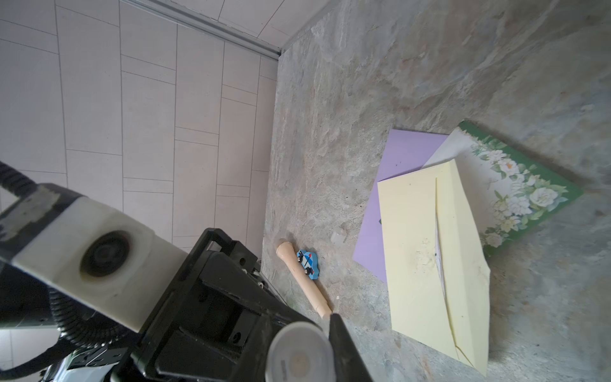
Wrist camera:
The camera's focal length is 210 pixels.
Splitting the photo into two halves along a vertical line through the gripper, is the yellow envelope located at (x=425, y=210) missing from the left or right part? -> Left
Of the two sideways gaps around the yellow envelope located at (x=425, y=210), is the gap to the left border the smaller one? -> No
